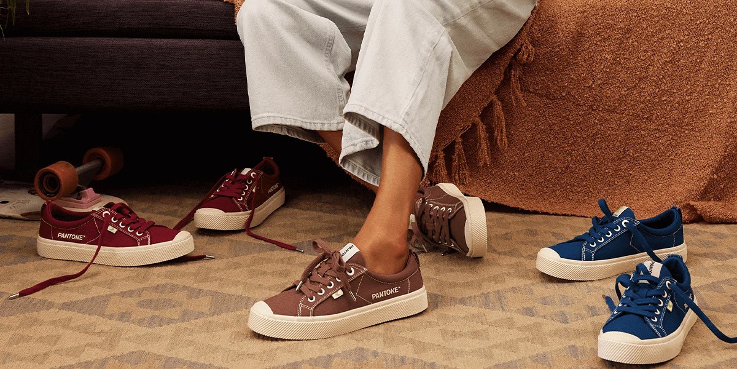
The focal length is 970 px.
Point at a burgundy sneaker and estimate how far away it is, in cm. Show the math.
Pixel: (105, 240)
Edge pixels: (36, 240), (210, 256)
Apparent size = sqrt((210 - 36)^2 + (256 - 240)^2) = 175 px
Actual size ≈ 27.4 cm
Distance = focal length * actual size / apparent size = 970 * 27.4 / 175 = 151.9 cm
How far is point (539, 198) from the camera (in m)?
1.805
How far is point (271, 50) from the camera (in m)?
1.574
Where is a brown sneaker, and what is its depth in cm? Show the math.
Pixel: (339, 297)
Edge pixels: (248, 317), (421, 280)
Apparent size = sqrt((421 - 248)^2 + (317 - 280)^2) = 177 px
Actual size ≈ 23.4 cm
Distance = focal length * actual size / apparent size = 970 * 23.4 / 177 = 128.2 cm
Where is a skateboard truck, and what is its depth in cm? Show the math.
Pixel: (77, 177)
Edge pixels: (38, 195), (122, 157)
Apparent size = sqrt((122 - 38)^2 + (195 - 157)^2) = 92 px
Actual size ≈ 16.3 cm
Distance = focal length * actual size / apparent size = 970 * 16.3 / 92 = 171.9 cm
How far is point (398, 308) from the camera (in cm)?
132.9
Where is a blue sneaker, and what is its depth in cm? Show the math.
Pixel: (615, 244)
Edge pixels: (538, 266), (682, 226)
Apparent size = sqrt((682 - 538)^2 + (266 - 226)^2) = 149 px
Actual size ≈ 22.5 cm
Distance = focal length * actual size / apparent size = 970 * 22.5 / 149 = 146.5 cm
